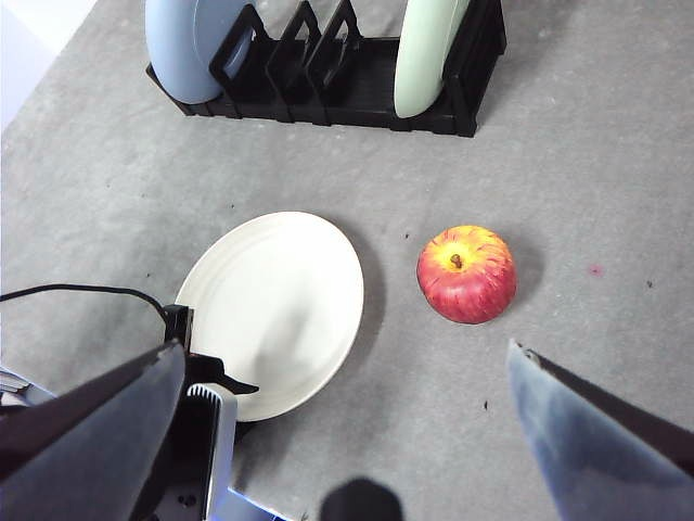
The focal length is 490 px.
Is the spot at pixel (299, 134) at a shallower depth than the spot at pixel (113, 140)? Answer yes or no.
yes

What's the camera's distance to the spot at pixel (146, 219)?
Close to 599 millimetres.

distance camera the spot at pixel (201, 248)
Roughly 545 millimetres.

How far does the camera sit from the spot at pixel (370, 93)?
548 millimetres from the camera.

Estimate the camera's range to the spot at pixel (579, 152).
The spot at pixel (579, 152) sits about 425 millimetres away.

